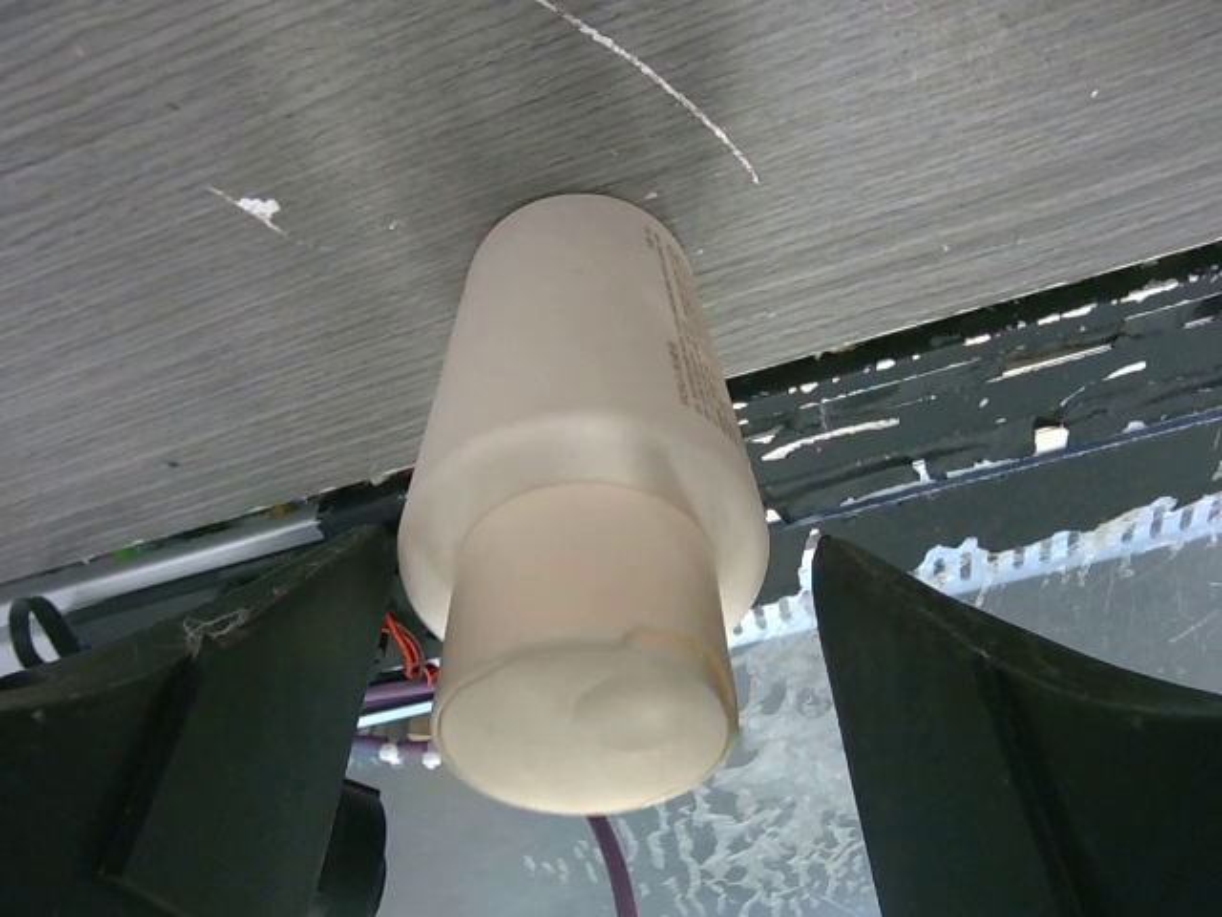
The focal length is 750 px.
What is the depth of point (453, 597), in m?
0.120
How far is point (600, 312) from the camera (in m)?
0.150
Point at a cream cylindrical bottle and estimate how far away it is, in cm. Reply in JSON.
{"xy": [581, 478], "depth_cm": 11.9}
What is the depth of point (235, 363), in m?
0.244
